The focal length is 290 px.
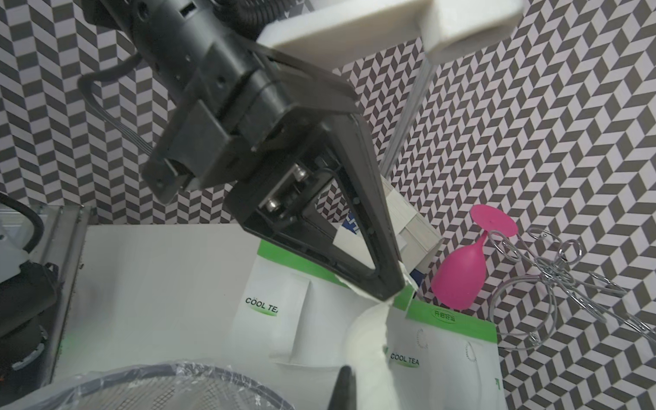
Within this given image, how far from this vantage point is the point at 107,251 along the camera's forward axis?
57.3 centimetres

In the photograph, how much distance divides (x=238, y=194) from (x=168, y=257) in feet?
1.869

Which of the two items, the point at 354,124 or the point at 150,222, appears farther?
the point at 150,222

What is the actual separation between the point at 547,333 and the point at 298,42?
2.054 feet

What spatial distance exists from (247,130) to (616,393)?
0.627 meters

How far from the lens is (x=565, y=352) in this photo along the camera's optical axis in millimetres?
477

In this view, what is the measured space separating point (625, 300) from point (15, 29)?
0.992 meters

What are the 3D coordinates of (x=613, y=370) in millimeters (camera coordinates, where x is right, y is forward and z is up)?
(432, 422, -234)

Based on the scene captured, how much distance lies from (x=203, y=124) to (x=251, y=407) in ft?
0.616

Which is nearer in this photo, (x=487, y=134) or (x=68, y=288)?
(x=68, y=288)

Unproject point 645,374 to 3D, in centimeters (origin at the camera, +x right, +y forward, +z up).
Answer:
(45.0, 39.4, -22.4)

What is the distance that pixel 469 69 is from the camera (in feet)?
2.249

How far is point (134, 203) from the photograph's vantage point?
66.4cm

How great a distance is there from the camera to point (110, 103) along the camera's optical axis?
1.788ft

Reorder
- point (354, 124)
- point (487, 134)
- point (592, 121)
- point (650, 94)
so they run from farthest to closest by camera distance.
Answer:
point (487, 134) > point (592, 121) > point (650, 94) > point (354, 124)

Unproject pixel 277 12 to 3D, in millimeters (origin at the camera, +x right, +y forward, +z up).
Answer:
(-20, 121, 73)

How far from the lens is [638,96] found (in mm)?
431

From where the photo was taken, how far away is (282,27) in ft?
0.377

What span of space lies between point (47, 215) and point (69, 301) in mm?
214

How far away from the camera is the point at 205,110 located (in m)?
0.101

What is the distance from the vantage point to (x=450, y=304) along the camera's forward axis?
0.521 metres

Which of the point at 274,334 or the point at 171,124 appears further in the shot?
the point at 274,334

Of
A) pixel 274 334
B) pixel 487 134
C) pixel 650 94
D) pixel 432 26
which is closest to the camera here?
pixel 432 26
